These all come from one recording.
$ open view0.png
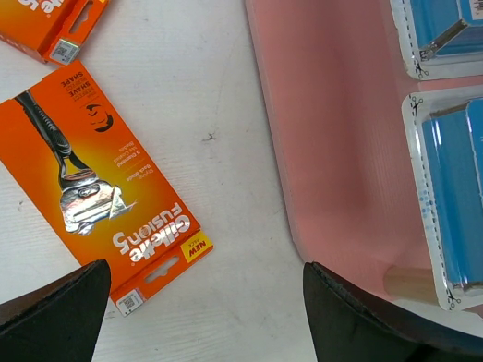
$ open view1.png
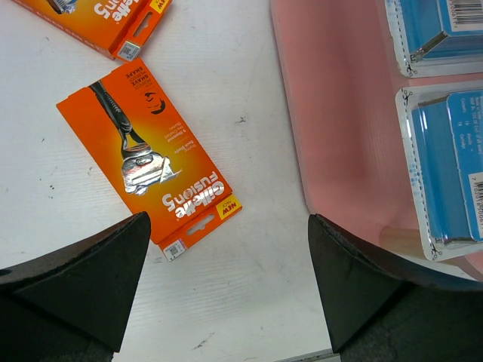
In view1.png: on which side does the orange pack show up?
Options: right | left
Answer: left
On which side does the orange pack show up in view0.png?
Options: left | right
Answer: left
